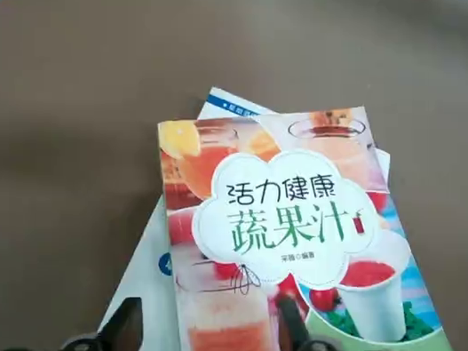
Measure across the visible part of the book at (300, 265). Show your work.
Actual size ≈ 17.5 cm
Edges: (174, 278), (411, 254)
Size in pixels = sqrt((411 - 174)^2 + (278 - 254)^2) = 238 px
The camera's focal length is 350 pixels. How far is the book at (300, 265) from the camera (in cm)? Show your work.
Distance from the camera = focal length * actual size / size in pixels = 350 * 17.5 / 238 = 25.7 cm
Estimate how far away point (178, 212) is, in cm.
24.6
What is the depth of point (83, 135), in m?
0.315
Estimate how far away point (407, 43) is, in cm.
45.9
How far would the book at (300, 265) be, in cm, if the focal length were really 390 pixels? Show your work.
Distance from the camera = focal length * actual size / size in pixels = 390 * 17.5 / 238 = 28.7 cm
